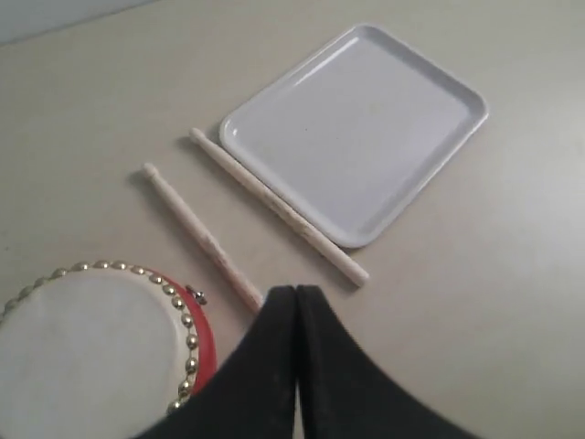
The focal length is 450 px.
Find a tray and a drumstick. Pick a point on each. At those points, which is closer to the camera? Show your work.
Tray: pixel (354, 130), depth ≈ 48.2 cm
Drumstick: pixel (302, 226), depth ≈ 41.5 cm
Comparison: 41.5 < 48.2
Closer: drumstick
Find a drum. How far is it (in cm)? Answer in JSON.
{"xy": [106, 343], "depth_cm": 25.6}
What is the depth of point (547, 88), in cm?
54.2
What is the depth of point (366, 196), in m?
0.442
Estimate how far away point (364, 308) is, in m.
0.388
